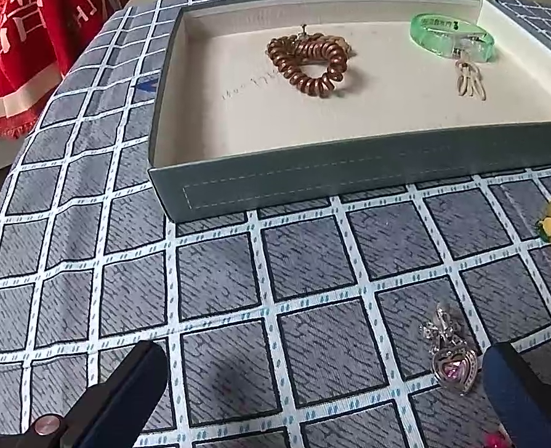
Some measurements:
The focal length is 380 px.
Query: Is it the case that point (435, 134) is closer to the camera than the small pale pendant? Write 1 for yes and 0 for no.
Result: 1
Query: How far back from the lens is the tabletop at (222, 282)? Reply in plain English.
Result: Looks like 15.4 cm.
